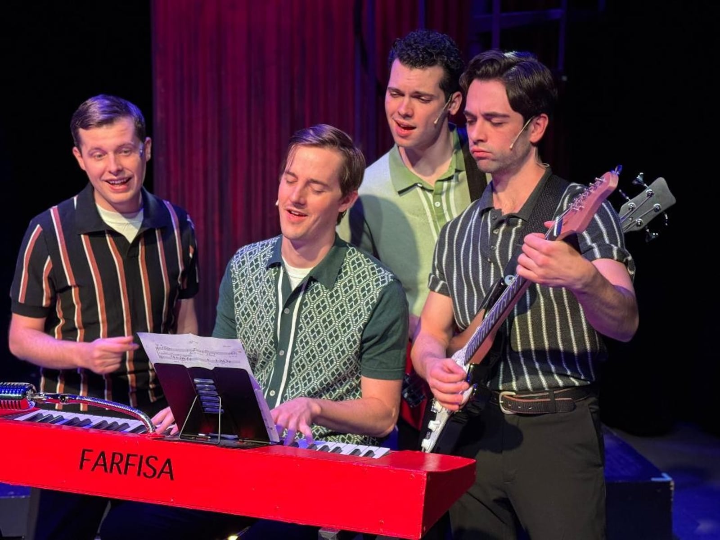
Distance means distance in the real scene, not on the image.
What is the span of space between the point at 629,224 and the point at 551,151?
4352 mm

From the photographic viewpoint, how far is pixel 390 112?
6672 millimetres

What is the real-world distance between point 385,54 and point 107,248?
149 inches

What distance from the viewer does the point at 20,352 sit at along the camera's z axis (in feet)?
20.1

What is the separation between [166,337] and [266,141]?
5791 mm

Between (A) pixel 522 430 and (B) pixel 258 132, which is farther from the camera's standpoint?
(B) pixel 258 132

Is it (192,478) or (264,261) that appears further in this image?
(264,261)

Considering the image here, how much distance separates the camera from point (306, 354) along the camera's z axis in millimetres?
5434

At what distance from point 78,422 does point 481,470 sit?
1143 millimetres

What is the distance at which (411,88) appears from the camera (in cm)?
662

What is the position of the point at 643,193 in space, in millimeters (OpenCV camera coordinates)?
(906, -244, 5762)

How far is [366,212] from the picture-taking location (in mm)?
6852

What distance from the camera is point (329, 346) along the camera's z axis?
541 centimetres

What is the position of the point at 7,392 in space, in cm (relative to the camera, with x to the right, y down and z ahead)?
(-90, 31, 457)

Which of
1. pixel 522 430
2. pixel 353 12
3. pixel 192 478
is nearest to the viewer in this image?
pixel 192 478

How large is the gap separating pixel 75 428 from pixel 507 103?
5.26 ft

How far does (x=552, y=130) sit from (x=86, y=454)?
6172mm

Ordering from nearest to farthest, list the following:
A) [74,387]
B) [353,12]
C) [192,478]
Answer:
[192,478], [74,387], [353,12]

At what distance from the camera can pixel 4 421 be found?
4523mm

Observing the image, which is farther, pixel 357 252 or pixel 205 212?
pixel 205 212

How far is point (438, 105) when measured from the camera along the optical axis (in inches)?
262

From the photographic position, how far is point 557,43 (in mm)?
9937

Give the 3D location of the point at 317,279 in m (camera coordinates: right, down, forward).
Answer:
(-0.13, 0.03, 5.55)
